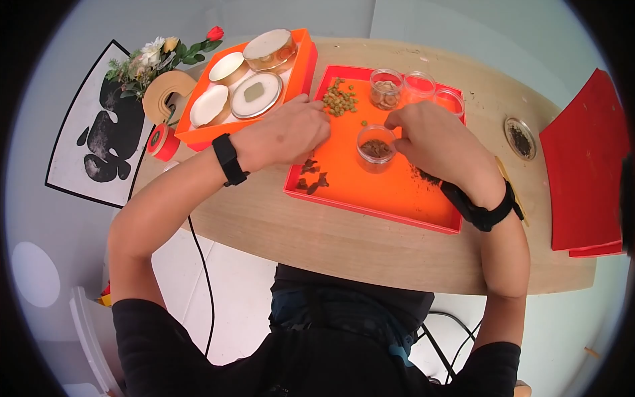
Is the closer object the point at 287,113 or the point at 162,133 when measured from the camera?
the point at 287,113

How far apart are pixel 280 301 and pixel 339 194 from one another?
0.362 m

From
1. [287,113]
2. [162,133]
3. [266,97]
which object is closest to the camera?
[287,113]

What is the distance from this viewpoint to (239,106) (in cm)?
34.7

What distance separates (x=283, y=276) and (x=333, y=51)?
2.159 feet

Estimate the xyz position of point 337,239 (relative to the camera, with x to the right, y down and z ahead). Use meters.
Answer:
(0.033, 0.069, 0.338)

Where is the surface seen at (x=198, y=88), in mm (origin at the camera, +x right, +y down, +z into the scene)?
(-303, -282, 407)

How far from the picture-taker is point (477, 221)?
0.588 ft

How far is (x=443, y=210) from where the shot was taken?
0.306 m

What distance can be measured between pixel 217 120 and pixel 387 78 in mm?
367

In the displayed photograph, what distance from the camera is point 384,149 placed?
1.093 feet

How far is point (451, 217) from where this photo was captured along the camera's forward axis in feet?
0.984

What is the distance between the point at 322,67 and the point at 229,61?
23.7cm

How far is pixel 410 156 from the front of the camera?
21.6cm

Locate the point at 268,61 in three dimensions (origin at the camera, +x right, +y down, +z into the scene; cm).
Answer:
(-10.3, -28.4, 35.1)

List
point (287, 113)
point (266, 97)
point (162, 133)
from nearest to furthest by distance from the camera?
point (287, 113), point (266, 97), point (162, 133)

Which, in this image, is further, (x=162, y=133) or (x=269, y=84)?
(x=162, y=133)

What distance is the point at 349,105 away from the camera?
0.375 metres

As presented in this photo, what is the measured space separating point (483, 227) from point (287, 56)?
0.451 meters

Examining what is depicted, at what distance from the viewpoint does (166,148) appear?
1.570 ft

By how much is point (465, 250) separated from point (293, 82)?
1.423 feet

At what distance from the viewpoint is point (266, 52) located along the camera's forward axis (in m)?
0.332

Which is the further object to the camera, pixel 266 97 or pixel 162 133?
pixel 162 133
